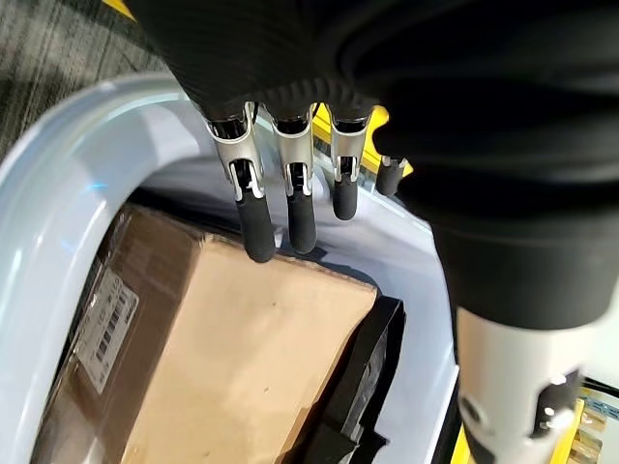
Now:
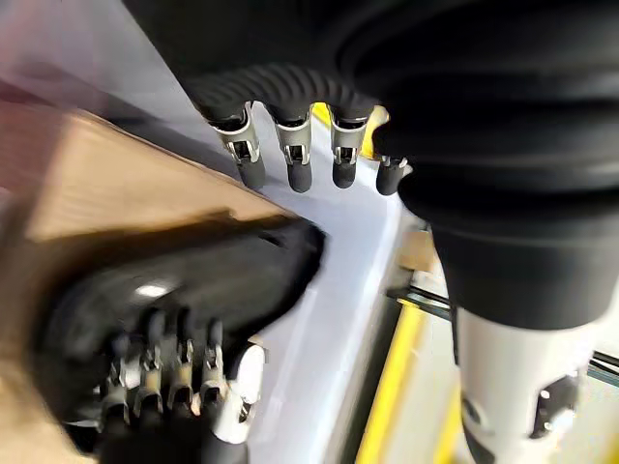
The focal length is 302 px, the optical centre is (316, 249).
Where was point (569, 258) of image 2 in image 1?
on the gripper
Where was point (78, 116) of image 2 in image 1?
[204, 242]
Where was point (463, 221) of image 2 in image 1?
on the gripper
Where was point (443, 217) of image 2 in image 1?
on the gripper
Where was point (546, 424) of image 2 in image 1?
on the gripper
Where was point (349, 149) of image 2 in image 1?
on the gripper
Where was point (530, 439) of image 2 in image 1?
on the gripper
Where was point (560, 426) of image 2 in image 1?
on the gripper
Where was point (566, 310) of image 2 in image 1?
on the gripper
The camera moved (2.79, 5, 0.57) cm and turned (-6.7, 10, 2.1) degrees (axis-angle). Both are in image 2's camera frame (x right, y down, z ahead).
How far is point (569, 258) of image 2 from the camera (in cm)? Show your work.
Match in image 1: it moves with the camera, so can't triangulate
Estimated depth ≈ 5.1 cm
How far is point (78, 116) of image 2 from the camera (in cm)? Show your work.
Match in image 1: (204, 242)
Lens distortion: small
Corrected for the turn = (204, 242) rotated by (6.7, -10, -2.1) degrees = (137, 210)
Shift in y = 210 - 116 = 94 px
Pixels from centre = 210 - 249 = -39 px
Depth = (focal length * move down - pixels from centre * move ahead) / shift = (302 * 5 - (-39) * 0.57) / 94 = (1510 - (-22.23)) / 94 = 1532.23 / 94 = 16.3 cm
